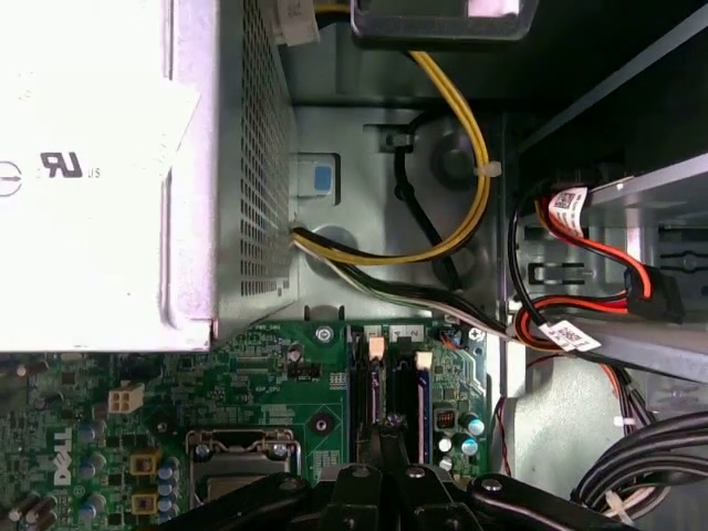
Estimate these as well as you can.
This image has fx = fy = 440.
Estimate the distance between the camera and the grey power supply at x=122, y=165.
Answer:
68 millimetres.
Estimate the distance between the camera and the point at x=157, y=120.
Answer:
68 millimetres.
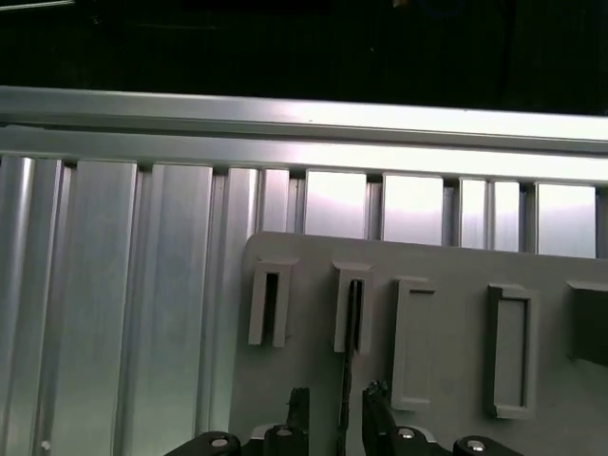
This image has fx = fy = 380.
Estimate the distance between the camera and the grey holder at x=446, y=267.
Answer:
183 millimetres.
Estimate the distance between the camera and the point at x=34, y=271.
Answer:
186 millimetres.
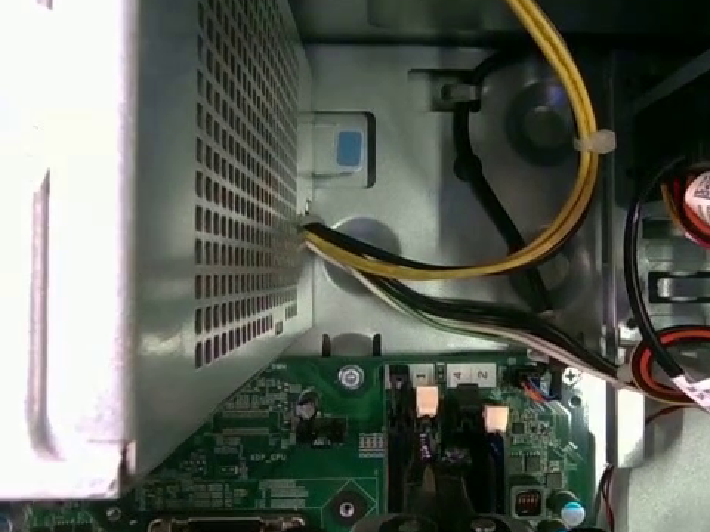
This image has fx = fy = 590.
Estimate the distance between the camera and the grey power supply box at x=150, y=189.
Answer:
57 millimetres.
Estimate the distance between the camera and the point at x=633, y=212.
Answer:
135 millimetres.
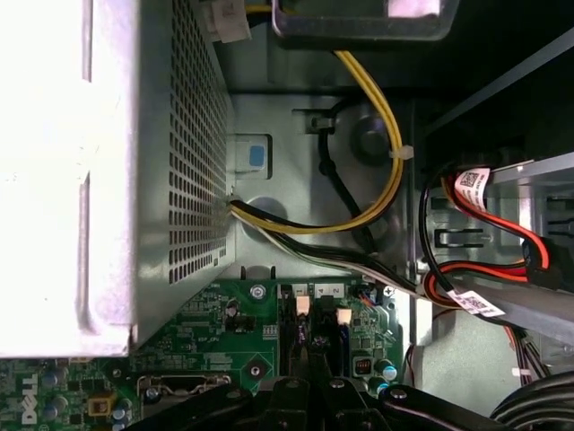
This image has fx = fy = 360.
Estimate the distance between the camera and the silver power supply at x=108, y=180.
Answer:
55 millimetres.
Estimate the distance between the camera and the point at x=456, y=306.
Answer:
178 millimetres.
